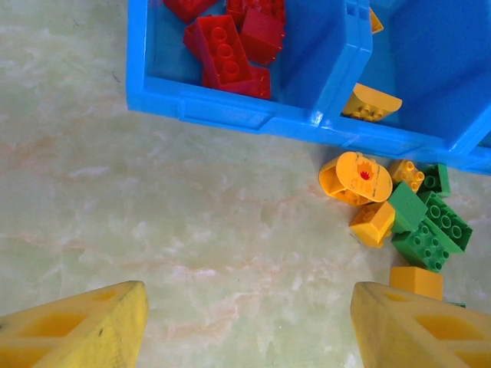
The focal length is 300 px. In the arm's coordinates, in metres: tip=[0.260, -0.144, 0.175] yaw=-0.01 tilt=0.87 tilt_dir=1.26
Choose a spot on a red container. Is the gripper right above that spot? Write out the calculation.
Red container: pixel (231, 50)
Spot straight below the gripper: (184, 277)
Offset right in the picture ≈ 0.018 m
Offset up in the picture ≈ 0.179 m
Picture right, in the arm's axes = (cos(yaw), sin(yaw)) = (cos(-0.01), sin(-0.01)) = (1.000, -0.010)
Picture up, in the arm's axes = (-sin(yaw), cos(yaw)) = (0.010, 1.000)
Move = offset right · picture right + offset up · picture up = 0.018 · (1.000, -0.010) + 0.179 · (0.010, 1.000) = (0.020, 0.179) m
New position = tip + move = (0.260, -0.144) + (0.020, 0.179) = (0.280, 0.035) m
Length of the move = √(0.020² + 0.179²) = 0.180 m
Lined up (within 0.02 m)? 0.180 ≥ 0.02, so no
